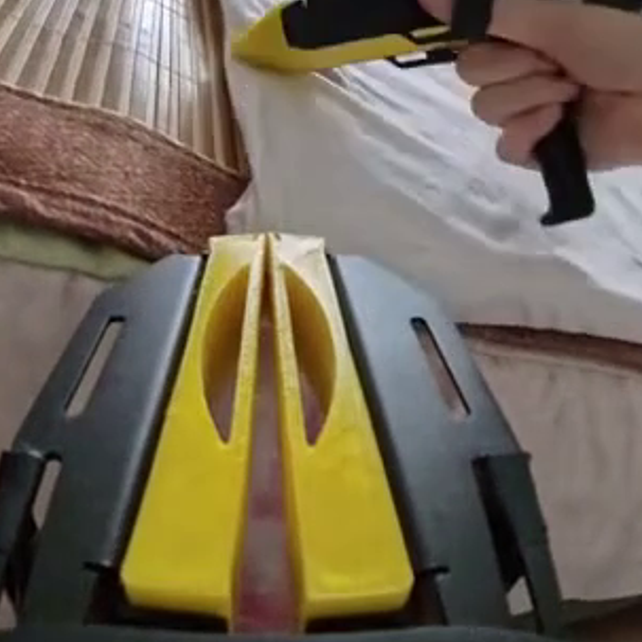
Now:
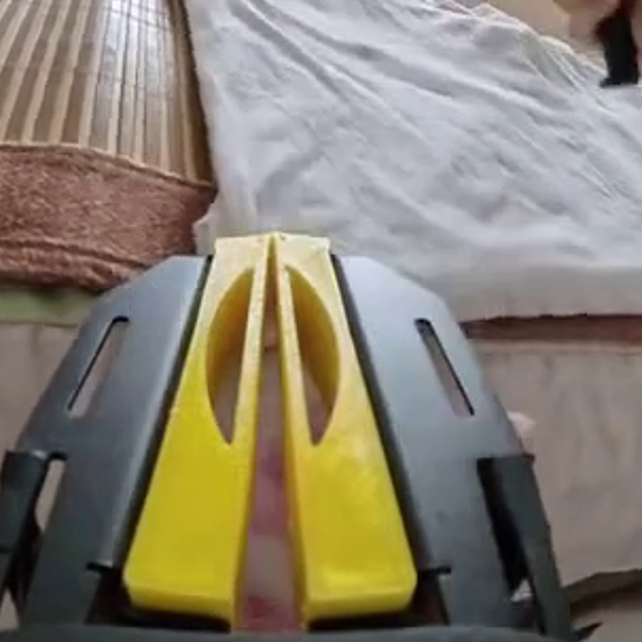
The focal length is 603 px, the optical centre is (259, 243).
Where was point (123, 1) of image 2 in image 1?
out of view
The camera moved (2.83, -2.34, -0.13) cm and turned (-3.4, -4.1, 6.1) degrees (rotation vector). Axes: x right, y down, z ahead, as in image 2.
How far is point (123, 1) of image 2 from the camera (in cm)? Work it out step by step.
In image 1: out of view, so can't triangulate
Depth by eye ≈ 37.6 cm
